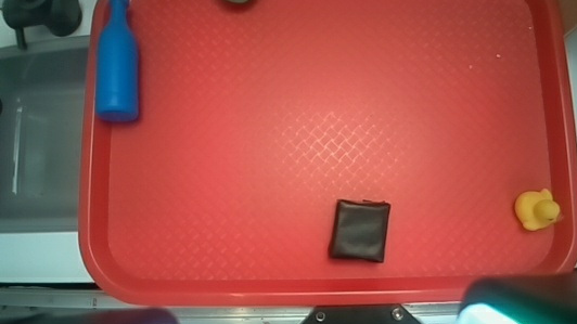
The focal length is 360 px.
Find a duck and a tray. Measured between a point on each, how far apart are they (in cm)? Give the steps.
Duck: at (536, 209), depth ≈ 29.6 cm
Tray: at (396, 77), depth ≈ 31.8 cm
Gap across the image ≈ 16.5 cm
Depth gap = 31.8 − 29.6 = 2.2 cm
Straight-line distance = √(gap across the image² + depth gap²) = √(16.5² + 2.2²) = 16.6 cm
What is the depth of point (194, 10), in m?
0.320
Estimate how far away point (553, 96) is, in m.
0.309
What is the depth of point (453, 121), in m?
0.315
